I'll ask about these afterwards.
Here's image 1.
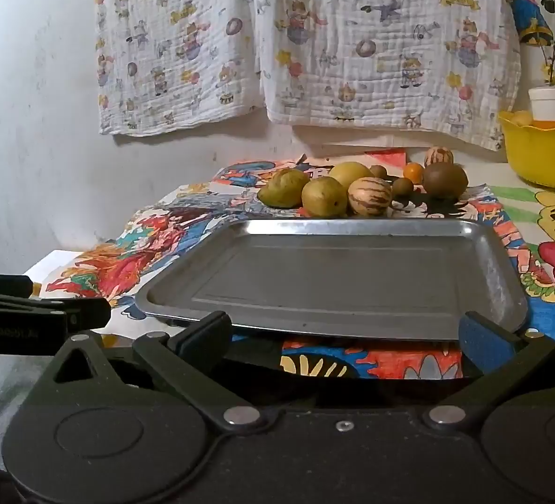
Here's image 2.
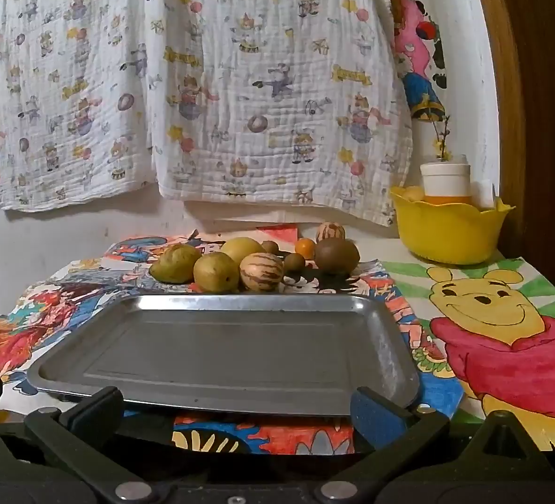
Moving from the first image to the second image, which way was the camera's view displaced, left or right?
right
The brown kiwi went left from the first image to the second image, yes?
yes
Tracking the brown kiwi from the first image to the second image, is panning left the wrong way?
no
